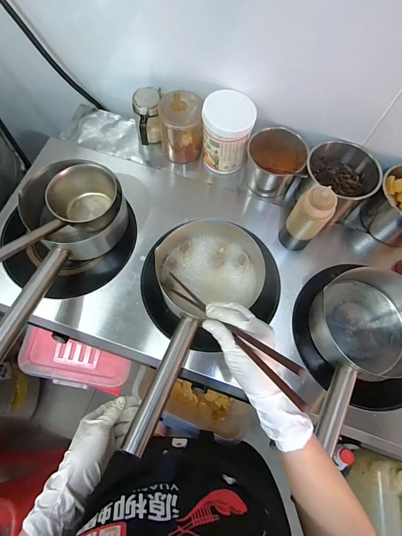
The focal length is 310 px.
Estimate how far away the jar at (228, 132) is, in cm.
72.6
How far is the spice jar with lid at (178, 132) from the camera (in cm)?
75.6
